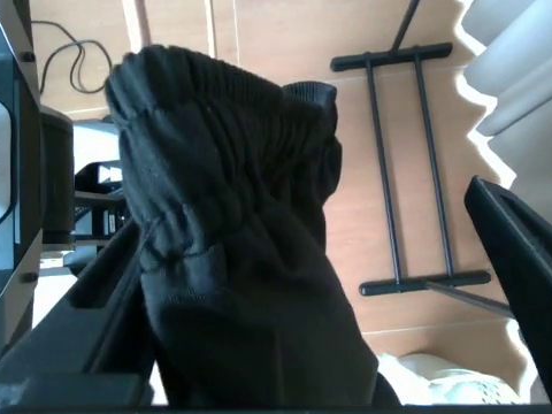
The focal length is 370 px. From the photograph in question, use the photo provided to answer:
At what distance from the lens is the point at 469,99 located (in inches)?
43.10

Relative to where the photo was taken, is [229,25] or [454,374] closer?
[454,374]

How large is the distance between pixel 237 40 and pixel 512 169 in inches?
38.14

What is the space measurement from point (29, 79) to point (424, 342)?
1.119m

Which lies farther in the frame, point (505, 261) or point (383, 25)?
point (383, 25)

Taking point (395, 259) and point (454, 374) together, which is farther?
point (395, 259)

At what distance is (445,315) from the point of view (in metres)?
1.078

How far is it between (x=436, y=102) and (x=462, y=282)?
558mm

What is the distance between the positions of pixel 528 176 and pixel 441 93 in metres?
0.360

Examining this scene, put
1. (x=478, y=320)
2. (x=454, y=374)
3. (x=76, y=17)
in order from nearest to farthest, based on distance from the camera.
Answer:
1. (x=454, y=374)
2. (x=478, y=320)
3. (x=76, y=17)

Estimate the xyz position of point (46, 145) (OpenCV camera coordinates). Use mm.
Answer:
(-266, -72, 446)

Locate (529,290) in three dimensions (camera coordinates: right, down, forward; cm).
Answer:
(9.9, 3.3, 13.6)

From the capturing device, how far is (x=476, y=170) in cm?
108.6

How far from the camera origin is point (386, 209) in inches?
43.82

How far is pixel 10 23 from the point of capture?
1.237 ft

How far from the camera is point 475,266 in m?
1.069

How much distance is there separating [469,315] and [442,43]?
85.3 cm

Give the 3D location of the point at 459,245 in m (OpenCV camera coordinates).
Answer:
(0.558, 0.118, 1.081)

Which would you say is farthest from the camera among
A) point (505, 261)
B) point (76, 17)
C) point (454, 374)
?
point (76, 17)

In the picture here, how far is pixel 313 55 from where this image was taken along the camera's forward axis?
1.203 meters

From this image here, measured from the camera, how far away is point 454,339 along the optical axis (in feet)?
3.508

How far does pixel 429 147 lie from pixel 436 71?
0.244 metres

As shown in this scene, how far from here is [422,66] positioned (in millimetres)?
1128
